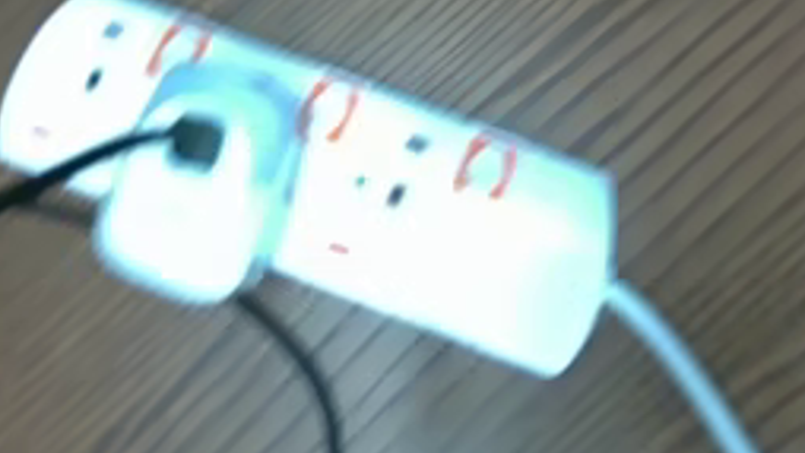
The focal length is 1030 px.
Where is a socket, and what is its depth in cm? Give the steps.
Position in the image: (454, 223)
Edges: (275, 272), (351, 77)
Apparent size = sqrt((351 - 275)^2 + (272 - 77)^2) = 209 px
Actual size: about 6.7 cm
Distance = focal length * actual size / apparent size = 1030 * 6.7 / 209 = 33.0 cm
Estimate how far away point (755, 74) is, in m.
0.336
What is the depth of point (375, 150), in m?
0.324
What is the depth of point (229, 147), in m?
0.296
